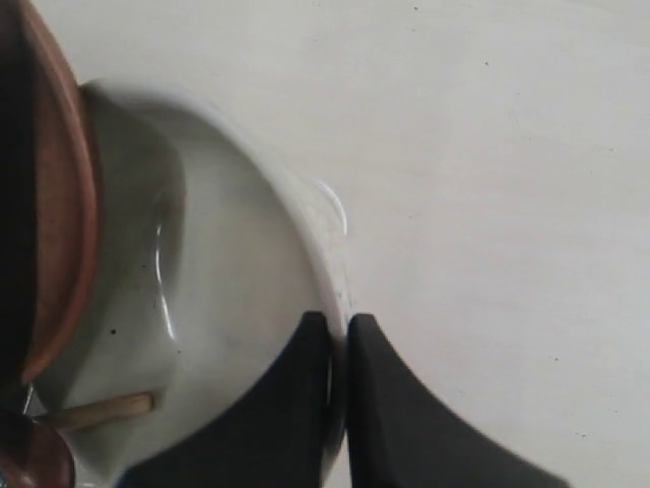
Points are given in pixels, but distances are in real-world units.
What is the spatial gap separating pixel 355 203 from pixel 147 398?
5.85 inches

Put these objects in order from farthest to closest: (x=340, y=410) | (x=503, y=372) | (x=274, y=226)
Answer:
(x=503, y=372) > (x=274, y=226) > (x=340, y=410)

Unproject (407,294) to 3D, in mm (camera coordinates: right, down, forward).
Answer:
(46, 39, 276)

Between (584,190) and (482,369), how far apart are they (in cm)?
12.7

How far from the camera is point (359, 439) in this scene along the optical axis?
0.08 metres

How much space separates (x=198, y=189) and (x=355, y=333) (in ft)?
0.31

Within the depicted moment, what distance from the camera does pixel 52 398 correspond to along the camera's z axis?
6.60 inches

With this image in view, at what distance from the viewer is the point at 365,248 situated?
10.84 inches

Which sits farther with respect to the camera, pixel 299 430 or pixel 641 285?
pixel 641 285

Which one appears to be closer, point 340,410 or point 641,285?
point 340,410

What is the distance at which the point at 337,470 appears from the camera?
0.26 m

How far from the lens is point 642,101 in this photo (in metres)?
0.33

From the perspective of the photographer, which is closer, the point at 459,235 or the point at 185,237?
the point at 185,237

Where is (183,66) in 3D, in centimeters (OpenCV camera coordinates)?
(-7.5, -8.4, 26.9)

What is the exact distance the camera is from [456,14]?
0.31m

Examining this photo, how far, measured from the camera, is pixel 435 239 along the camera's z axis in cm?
28.4

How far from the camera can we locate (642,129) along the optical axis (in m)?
0.33

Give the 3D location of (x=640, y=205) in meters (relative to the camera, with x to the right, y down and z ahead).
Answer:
(0.198, -0.012, 0.316)

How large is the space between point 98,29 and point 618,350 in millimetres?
342

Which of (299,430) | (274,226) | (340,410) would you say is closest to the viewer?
(299,430)

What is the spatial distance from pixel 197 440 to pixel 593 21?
36.3 centimetres

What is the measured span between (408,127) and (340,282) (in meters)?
0.10

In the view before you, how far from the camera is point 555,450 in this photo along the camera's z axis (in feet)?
0.92
